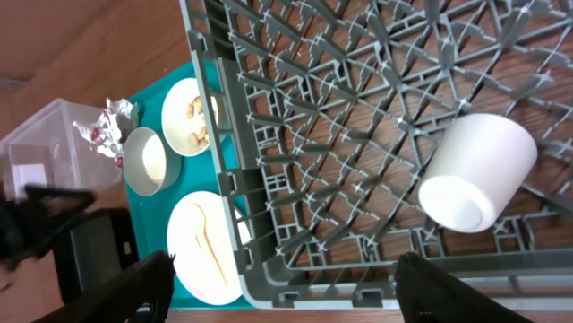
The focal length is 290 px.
Input: distance the white cup located at x=482, y=162 and the white plate located at x=195, y=269
Tell me briefly.
Output: 0.463 m
Input: Before I go further, how long is the white cup located at x=482, y=162? Tell me briefly.
Output: Around 0.103 m, longest side.
Input: Which object, the white cup located at x=482, y=162 or the white plate located at x=195, y=269, has more distance to the camera? Tell me briefly.
Output: The white plate is more distant.
